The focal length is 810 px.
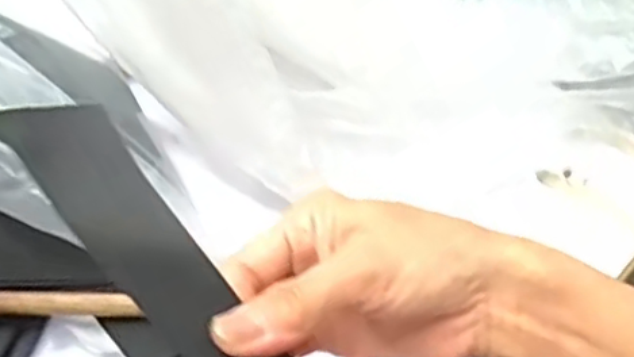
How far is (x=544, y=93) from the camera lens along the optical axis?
0.454 m

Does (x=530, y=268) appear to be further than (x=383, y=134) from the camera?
No

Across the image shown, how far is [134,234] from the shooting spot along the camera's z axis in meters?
0.281

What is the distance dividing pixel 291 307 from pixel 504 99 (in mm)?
225

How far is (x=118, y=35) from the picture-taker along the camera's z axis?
0.417m

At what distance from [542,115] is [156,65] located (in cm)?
21.0

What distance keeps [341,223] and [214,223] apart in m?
0.185

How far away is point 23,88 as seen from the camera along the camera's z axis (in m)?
0.421

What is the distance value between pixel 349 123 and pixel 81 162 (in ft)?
0.567

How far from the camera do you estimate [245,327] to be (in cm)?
28.1

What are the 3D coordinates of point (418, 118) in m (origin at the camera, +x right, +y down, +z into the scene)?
(0.055, -0.032, 0.437)

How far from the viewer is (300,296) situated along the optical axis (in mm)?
288

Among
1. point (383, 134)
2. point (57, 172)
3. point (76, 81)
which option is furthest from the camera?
point (76, 81)

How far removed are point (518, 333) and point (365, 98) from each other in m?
0.169

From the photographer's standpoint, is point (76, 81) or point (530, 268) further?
point (76, 81)

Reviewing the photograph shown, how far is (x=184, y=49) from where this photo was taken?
1.338 ft

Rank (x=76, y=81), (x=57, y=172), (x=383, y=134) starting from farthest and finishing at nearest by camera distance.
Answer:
(x=76, y=81)
(x=383, y=134)
(x=57, y=172)

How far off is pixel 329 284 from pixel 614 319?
0.111 m

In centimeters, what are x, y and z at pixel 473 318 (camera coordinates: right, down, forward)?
(6.0, 5.4, 30.2)

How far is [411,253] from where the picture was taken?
0.953 feet

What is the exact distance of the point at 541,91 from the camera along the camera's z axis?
0.453 m

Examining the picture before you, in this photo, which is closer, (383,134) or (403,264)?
(403,264)

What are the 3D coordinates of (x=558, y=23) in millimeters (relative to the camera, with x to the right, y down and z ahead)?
(133, -85, 441)
